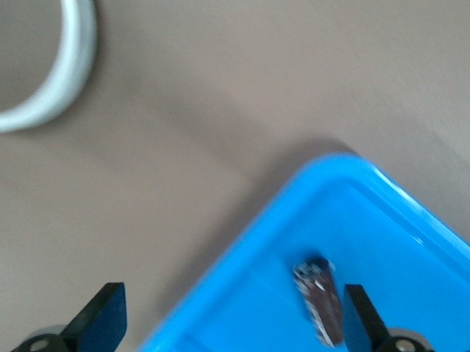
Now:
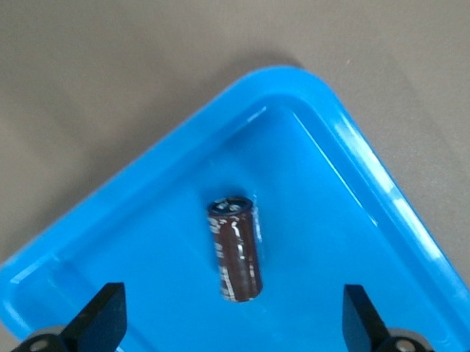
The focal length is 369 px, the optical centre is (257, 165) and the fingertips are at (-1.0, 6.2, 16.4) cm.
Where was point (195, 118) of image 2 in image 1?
[269, 206]
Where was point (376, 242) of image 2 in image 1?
[437, 268]
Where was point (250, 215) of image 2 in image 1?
[328, 273]
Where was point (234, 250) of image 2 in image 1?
[322, 303]
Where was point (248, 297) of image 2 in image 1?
[342, 340]
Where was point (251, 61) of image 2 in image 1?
[302, 149]
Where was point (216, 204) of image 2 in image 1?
[299, 269]
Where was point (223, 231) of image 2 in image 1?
[309, 289]
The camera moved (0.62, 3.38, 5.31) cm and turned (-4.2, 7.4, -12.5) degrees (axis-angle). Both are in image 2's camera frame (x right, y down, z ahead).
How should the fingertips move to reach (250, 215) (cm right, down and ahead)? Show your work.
Same point in image 1: (328, 273)
Lens distortion: small
Corrected for the turn = (328, 273) rotated by (4.2, -7.4, 12.5) degrees = (258, 250)
Disparity in y = 250 − 215 = 35 px
Pixels from centre = 250 − 165 = 85 px
Depth = (focal length × move down − pixels from centre × move ahead) / disparity = (369 × 3.38 − 85 × 5.31) / 35 = (1247.22 − 451.35) / 35 = 795.87 / 35 = 22.7 cm
Right of the camera = (x − centre x) × depth / focal length = (250 − 257) × 22.7 / 369 = -0.4 cm
Down from the camera = (y − centre y) × depth / focal length = (215 − 165) × 22.7 / 369 = 3.1 cm
Offset = (right, down, depth) − fingertips = (-0.4, 3.1, 22.7) − (-1.0, 6.2, 16.4) = (0.6, -3.1, 6.3) cm
Between the fingers? no
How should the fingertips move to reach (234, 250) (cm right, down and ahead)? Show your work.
Same point in image 1: (322, 303)
Lens distortion: small, but there's too little parallax to triangulate reliably
Depth ≈ 22.3 cm
Right of the camera = (x − centre x) × depth / focal length = (234 − 257) × 22.3 / 369 = -1.4 cm
Down from the camera = (y − centre y) × depth / focal length = (250 − 165) × 22.3 / 369 = 5.1 cm
Offset = (right, down, depth) − fingertips = (-1.4, 5.1, 22.3) − (-1.0, 6.2, 16.4) = (-0.4, -1.1, 5.9) cm
Between the fingers? no
